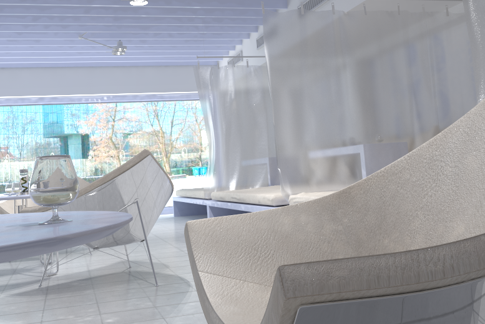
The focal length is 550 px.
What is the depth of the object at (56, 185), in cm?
76.9
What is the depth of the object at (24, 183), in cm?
397.6
